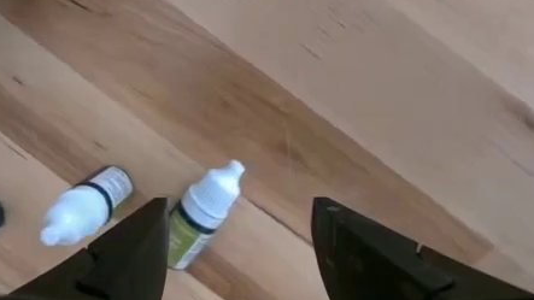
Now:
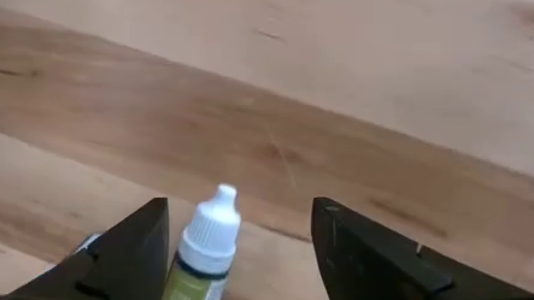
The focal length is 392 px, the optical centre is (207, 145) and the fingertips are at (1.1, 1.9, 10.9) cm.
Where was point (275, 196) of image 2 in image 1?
[271, 182]
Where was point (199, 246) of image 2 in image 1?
[200, 202]
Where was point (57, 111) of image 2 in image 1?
[112, 53]
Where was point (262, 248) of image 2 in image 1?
[246, 219]
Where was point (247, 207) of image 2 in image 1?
[247, 184]
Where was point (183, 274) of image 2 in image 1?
[181, 220]
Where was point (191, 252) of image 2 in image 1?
[192, 204]
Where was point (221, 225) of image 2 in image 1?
[222, 192]
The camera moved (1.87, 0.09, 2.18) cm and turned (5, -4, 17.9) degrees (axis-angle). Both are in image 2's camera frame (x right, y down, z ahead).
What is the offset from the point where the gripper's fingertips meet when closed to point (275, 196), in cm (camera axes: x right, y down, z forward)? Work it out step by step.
In image 1: (271, 182)
Lens distortion: small
With the camera's turn undone = (271, 182) rotated by (-5, 4, -17.9) degrees = (314, 191)
Parallax in x = 314 - 275 = 39 px
Pixels from centre = 314 - 207 = 107 px
Depth = (focal length · move right - pixels from centre · move ahead) / parallax = (392 · 1.87 - 107 · 2.18) / 39 = (733.04 - 233.26) / 39 = 499.78 / 39 = 12.8 cm
Right of the camera = (x - centre x) · depth / focal length = (275 - 207) · 12.8 / 392 = 2.2 cm
Down from the camera = (y - centre y) · depth / focal length = (196 - 145) · 12.8 / 392 = 1.7 cm
From the fingertips = (right, down, depth) - fingertips = (2.2, 1.7, 12.8) - (1.1, 1.9, 10.9) = (1.1, -0.2, 1.9) cm
If I closed now, would that point be between the fingertips? no
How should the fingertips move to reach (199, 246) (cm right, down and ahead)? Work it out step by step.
In image 1: (200, 202)
Lens distortion: small
With the camera's turn undone = (200, 202) rotated by (-5, 4, -17.9) degrees = (251, 232)
Parallax in x = 251 - 199 = 52 px
Pixels from centre = 251 - 207 = 44 px
Depth = (focal length · move right - pixels from centre · move ahead) / parallax = (392 · 1.87 - 44 · 2.18) / 52 = (733.04 - 95.92) / 52 = 637.12 / 52 = 12.3 cm
Right of the camera = (x - centre x) · depth / focal length = (199 - 207) · 12.3 / 392 = -0.3 cm
Down from the camera = (y - centre y) · depth / focal length = (246 - 145) · 12.3 / 392 = 3.2 cm
From the fingertips = (right, down, depth) - fingertips = (-0.3, 3.2, 12.3) - (1.1, 1.9, 10.9) = (-1.4, 1.3, 1.4) cm
If I closed now, would that point be between the fingertips? maybe
